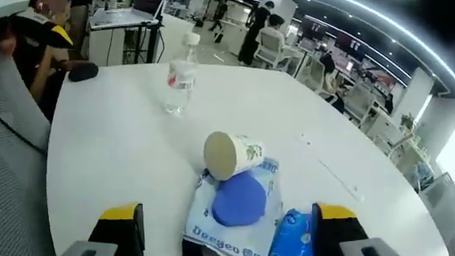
- Estimate the paper cup's real width, not how big it looks in the image. (in cm) Just the number.
= 5.4
- how big is the paper cup lengthwise
(in cm) Just the number.
= 9.5
- If I'm looking through this camera, how far away is the paper cup, in cm? Just the number.
= 23.4
